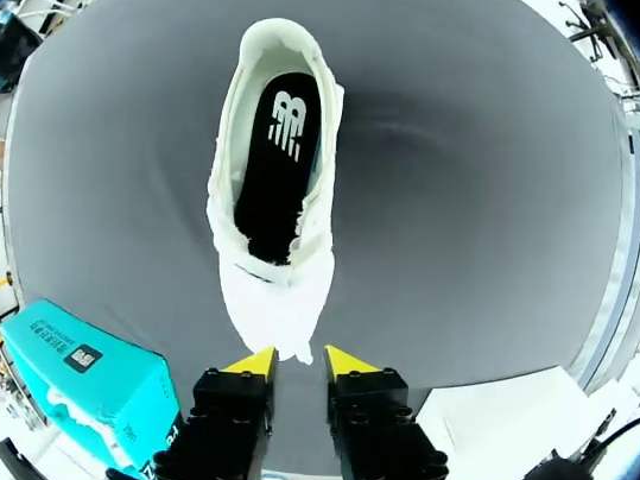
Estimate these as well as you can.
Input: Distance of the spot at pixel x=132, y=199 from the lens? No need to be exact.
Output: The camera is 24 cm from the spot at pixel x=132, y=199.
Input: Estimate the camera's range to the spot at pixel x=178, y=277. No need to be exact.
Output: About 26 cm from the camera.
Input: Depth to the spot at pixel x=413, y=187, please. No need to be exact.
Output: Somewhere near 24 cm.
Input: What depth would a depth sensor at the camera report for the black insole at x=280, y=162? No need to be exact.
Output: The camera is 20 cm from the black insole at x=280, y=162.
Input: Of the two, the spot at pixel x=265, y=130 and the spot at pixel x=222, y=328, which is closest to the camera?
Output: The spot at pixel x=265, y=130 is closer.
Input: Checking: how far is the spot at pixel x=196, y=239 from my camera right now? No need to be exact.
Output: 25 cm or so.
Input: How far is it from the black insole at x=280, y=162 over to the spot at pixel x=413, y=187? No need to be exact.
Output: 13 cm
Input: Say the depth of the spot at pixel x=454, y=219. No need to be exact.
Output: 25 cm or so.
